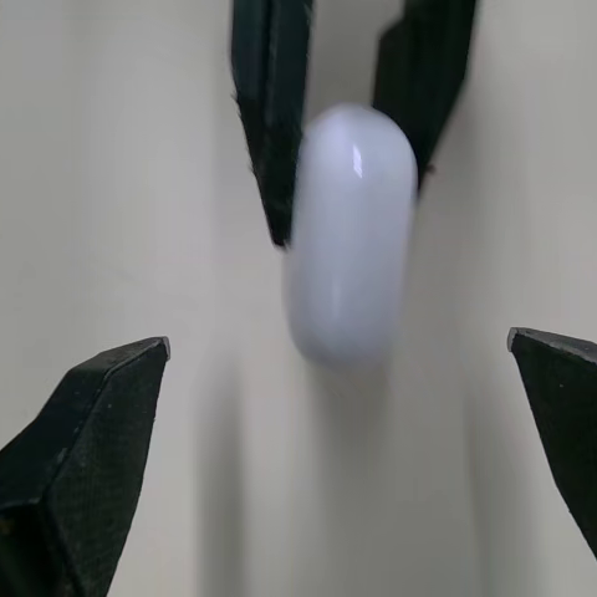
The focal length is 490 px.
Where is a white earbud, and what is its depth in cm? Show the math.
Location: (357, 167)
Edges: (335, 365), (365, 108)
Size in pixels = sqrt((365 - 335)**2 + (365 - 108)**2) = 259 px
True size ~ 4.8 cm
Depth = focal length * true size / size in pixels = 490 * 4.8 / 259 = 9.1 cm
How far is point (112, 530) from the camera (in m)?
0.071
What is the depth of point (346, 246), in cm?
8.2
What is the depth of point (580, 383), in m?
0.077
